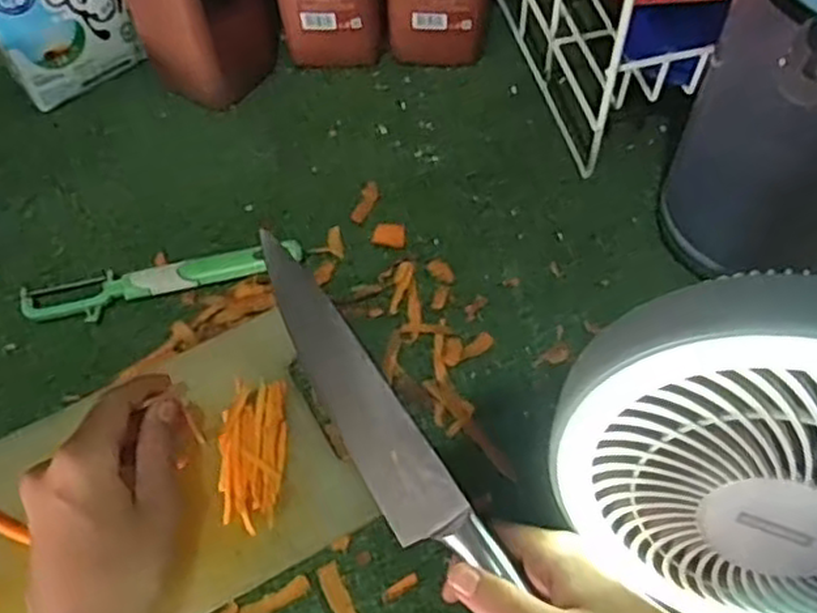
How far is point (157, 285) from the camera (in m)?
0.49
